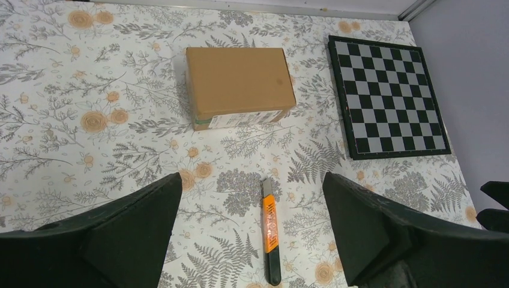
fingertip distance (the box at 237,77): 0.321 m
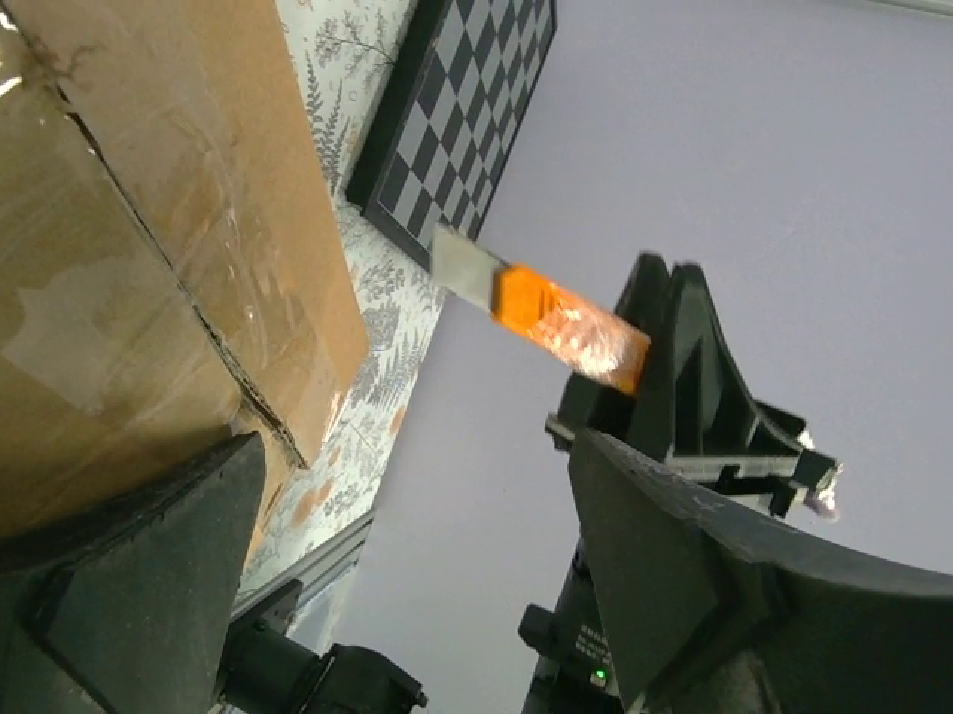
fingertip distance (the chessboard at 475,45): 0.427 m
